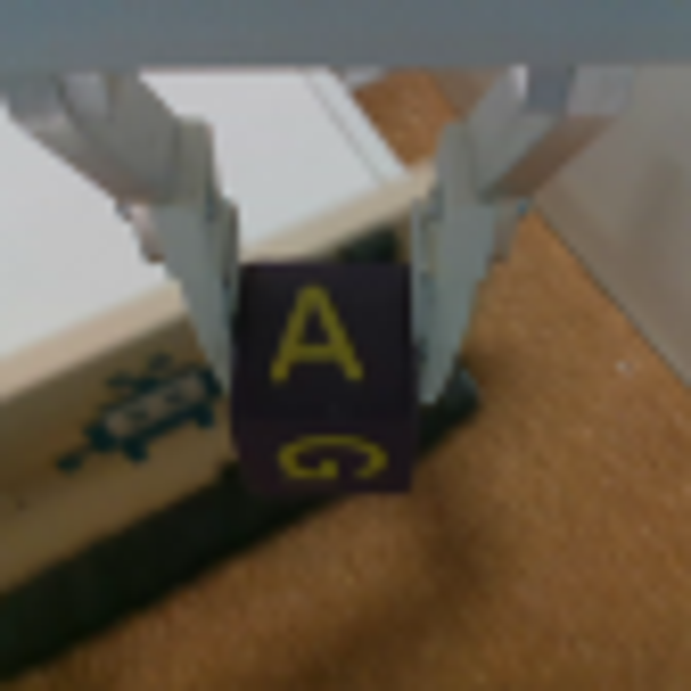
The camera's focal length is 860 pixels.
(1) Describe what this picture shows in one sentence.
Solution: A gripper holds a dark cube with yellow letters on it above a brown floor, beside a white-topped object with a dark robot-like drawing on its pale side.
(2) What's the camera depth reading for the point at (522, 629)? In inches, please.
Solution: 19.2 in.
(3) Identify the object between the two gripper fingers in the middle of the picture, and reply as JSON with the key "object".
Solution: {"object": "dark purple letter block"}
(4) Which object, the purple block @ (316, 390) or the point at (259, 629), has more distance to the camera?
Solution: The point at (259, 629).
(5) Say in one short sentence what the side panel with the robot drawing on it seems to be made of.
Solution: It seems to be made of light-coloured wood.
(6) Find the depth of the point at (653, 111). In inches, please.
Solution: 17.4 in.
